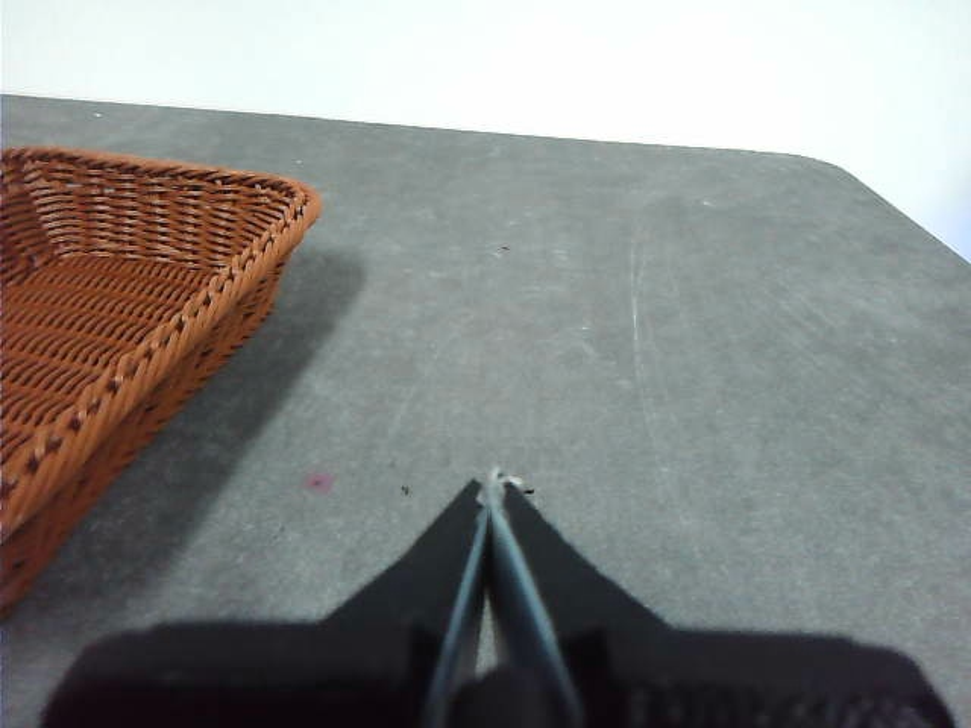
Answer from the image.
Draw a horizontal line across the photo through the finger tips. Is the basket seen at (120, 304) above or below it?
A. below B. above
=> B.
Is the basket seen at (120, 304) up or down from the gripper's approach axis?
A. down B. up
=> A.
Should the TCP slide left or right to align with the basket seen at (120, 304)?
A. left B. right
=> A.
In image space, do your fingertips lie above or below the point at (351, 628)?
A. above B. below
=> A.
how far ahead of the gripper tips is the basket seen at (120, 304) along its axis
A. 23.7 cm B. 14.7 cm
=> A.
